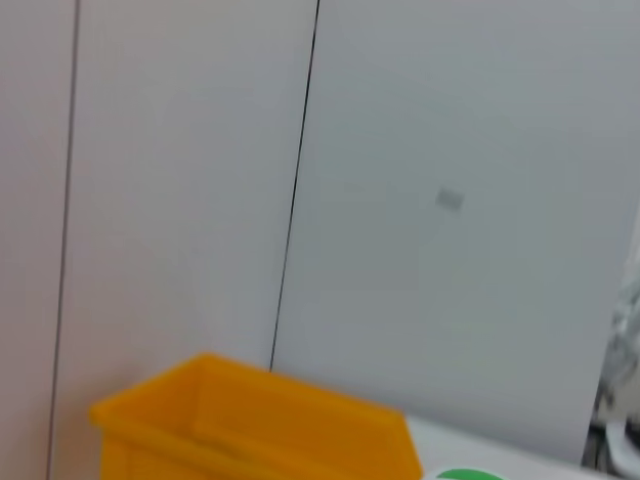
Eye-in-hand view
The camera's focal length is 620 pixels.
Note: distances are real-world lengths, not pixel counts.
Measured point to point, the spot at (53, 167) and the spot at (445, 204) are 0.466 metres apart.
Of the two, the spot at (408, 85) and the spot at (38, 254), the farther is the spot at (408, 85).
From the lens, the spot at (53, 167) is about 0.416 metres away.
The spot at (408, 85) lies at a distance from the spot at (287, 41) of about 0.152 metres.
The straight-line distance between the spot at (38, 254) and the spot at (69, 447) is 0.162 metres.
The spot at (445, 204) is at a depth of 0.748 metres.
